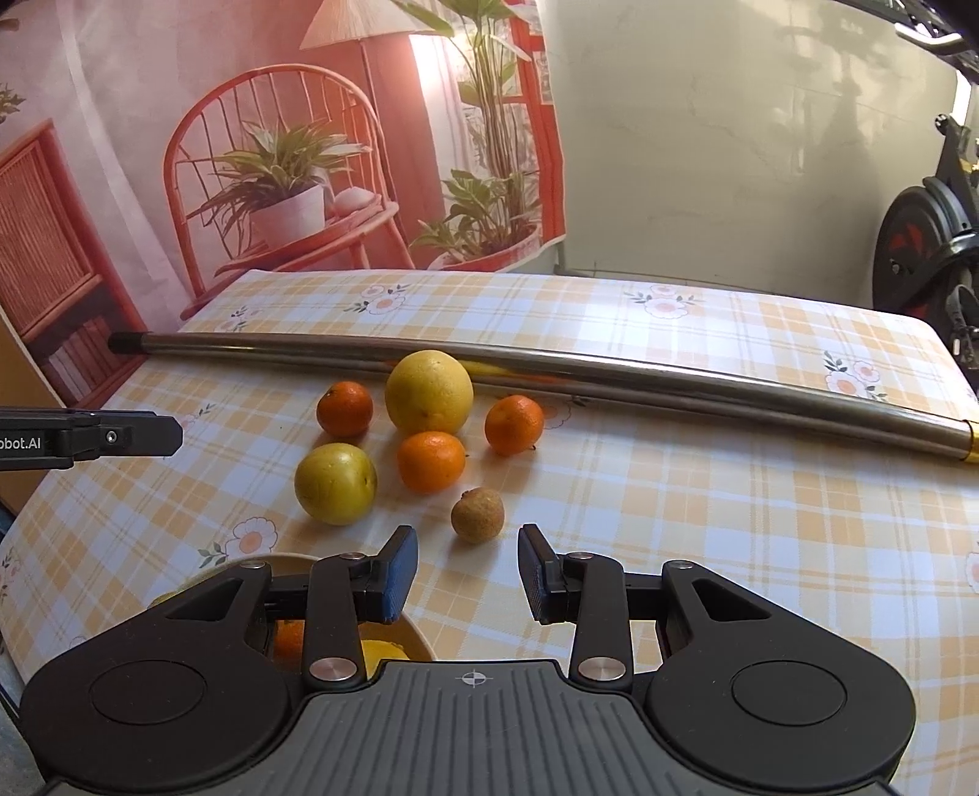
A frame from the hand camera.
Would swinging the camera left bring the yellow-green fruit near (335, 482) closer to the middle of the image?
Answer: yes
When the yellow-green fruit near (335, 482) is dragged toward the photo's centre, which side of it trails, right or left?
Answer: left
